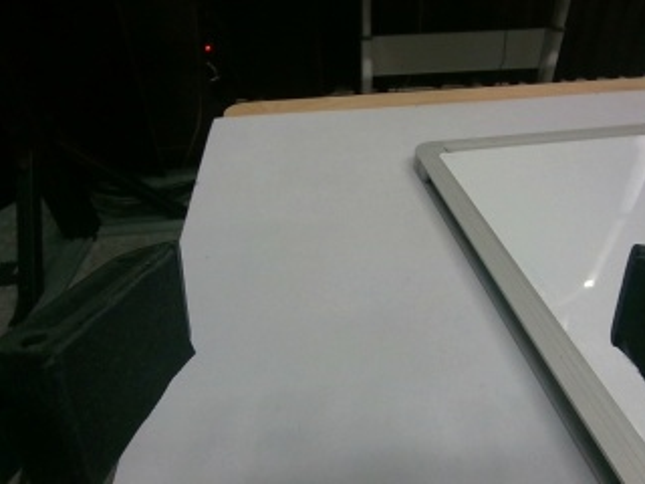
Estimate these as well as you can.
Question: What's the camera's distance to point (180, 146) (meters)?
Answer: The distance between the lens and point (180, 146) is 1.68 m.

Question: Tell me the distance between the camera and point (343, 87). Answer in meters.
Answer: As far as I can tell, point (343, 87) is 1.80 m from the camera.

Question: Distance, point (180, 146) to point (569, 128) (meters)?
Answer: Straight-line distance, point (180, 146) to point (569, 128): 1.53 m.

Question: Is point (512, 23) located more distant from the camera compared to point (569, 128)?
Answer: yes

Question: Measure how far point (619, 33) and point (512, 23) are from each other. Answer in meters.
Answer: Point (619, 33) and point (512, 23) sit about 0.45 m from each other.

